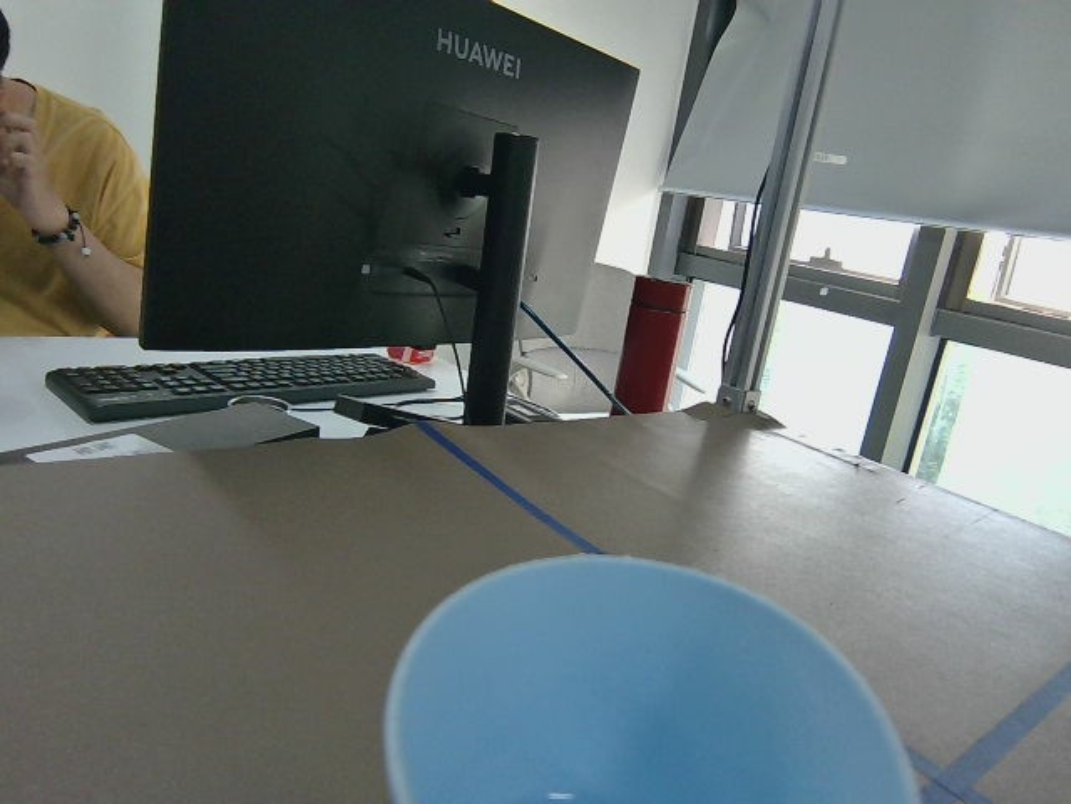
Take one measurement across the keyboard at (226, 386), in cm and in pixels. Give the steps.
Physical size: about 43.3 cm
Endpoints: (58, 396), (425, 375)
Size in pixels = sqrt((425 - 58)^2 + (396 - 375)^2) = 368 px
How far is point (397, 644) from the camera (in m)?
0.33
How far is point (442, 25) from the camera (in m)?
0.62
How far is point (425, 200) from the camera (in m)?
0.67
